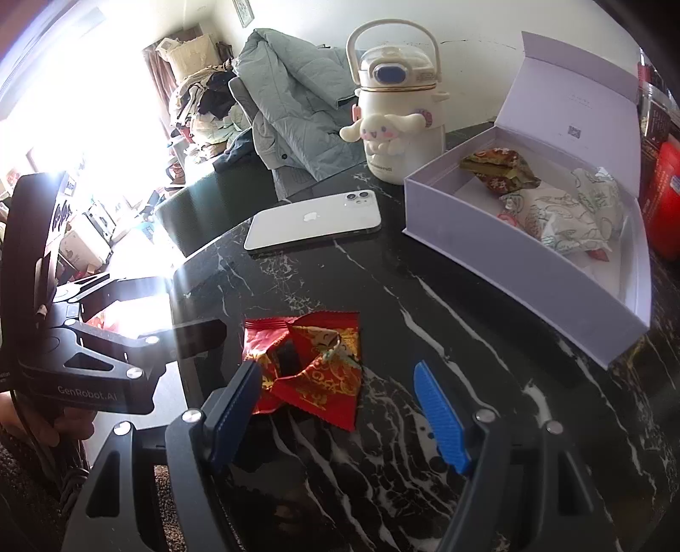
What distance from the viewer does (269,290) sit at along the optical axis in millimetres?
232

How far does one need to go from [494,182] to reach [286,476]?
0.323 m

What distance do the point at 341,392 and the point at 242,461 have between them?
0.089m

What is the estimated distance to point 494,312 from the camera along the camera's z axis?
17.2cm

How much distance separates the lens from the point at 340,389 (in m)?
0.149

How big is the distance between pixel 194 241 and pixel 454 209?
1.035m

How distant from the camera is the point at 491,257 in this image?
0.170m

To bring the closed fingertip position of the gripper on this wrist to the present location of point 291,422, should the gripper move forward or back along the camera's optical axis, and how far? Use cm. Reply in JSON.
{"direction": "forward", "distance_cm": 2.8}

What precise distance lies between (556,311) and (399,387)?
13.0 cm

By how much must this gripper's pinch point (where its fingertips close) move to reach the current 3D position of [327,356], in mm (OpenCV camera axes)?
(-7, 0, 20)

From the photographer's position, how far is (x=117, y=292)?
0.151m

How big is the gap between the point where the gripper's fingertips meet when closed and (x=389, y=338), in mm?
63

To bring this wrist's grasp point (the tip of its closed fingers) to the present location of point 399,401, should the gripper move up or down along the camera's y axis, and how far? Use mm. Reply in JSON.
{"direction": "down", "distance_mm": 31}

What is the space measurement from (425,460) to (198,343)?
0.146 metres

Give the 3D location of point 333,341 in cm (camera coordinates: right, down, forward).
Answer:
(-0.3, 2.9, 15.8)

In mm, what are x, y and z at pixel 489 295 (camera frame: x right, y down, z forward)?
(119, 1, 181)

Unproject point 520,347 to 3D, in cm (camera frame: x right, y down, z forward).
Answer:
(13.1, 3.8, 15.1)

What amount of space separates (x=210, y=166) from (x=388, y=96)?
90.4 cm

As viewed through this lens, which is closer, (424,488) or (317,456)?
(424,488)

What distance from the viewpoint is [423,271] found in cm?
20.8

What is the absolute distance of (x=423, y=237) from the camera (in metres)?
0.222

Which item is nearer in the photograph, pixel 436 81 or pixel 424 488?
pixel 424 488

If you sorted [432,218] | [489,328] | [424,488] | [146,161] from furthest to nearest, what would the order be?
1. [146,161]
2. [432,218]
3. [489,328]
4. [424,488]

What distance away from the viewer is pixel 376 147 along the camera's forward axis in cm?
23.0

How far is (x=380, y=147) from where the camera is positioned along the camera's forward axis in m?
0.228

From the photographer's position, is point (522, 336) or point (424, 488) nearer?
point (424, 488)

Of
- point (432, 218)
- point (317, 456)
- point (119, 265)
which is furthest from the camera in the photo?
point (119, 265)
